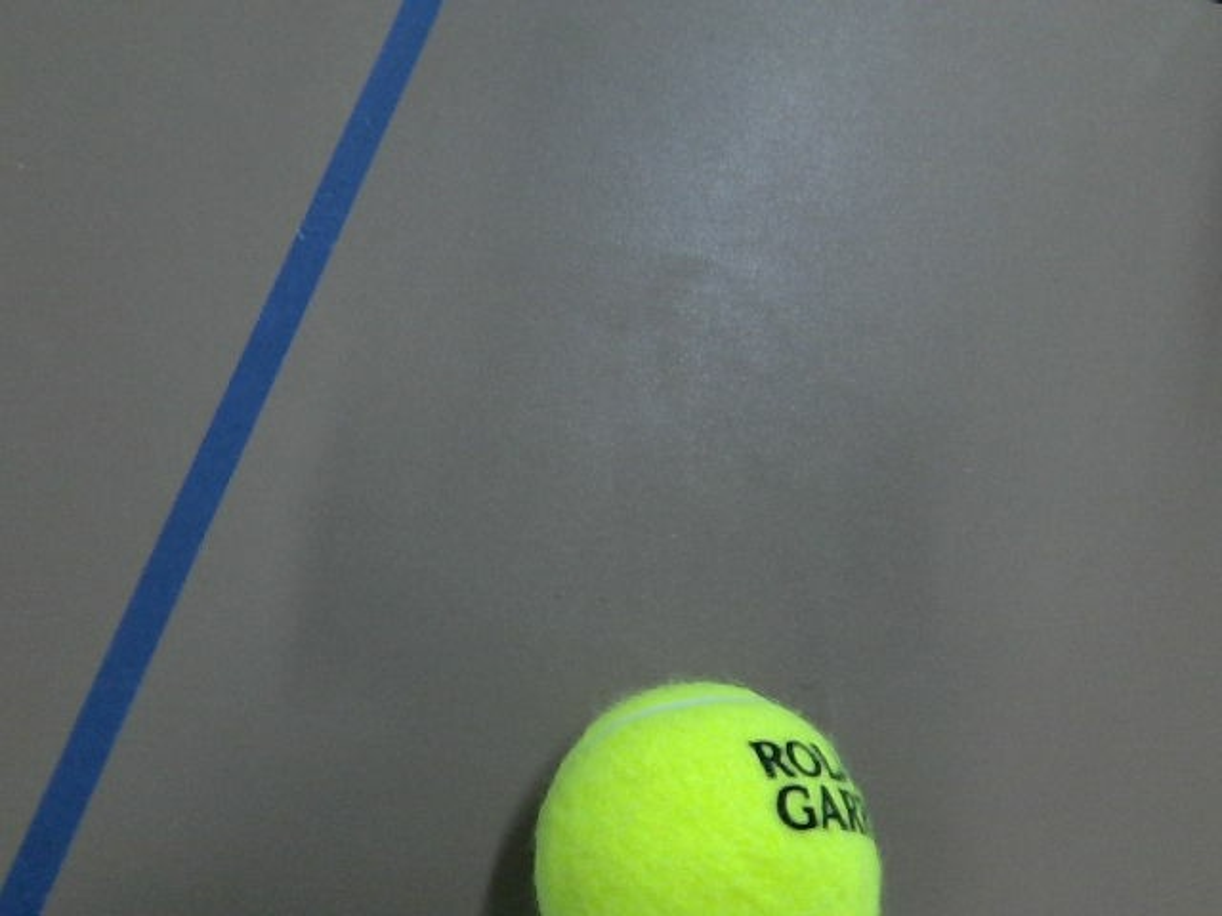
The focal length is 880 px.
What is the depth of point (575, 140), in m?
0.242
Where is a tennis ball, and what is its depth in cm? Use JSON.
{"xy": [701, 802], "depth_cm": 15.8}
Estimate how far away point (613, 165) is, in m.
0.242
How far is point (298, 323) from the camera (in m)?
0.225
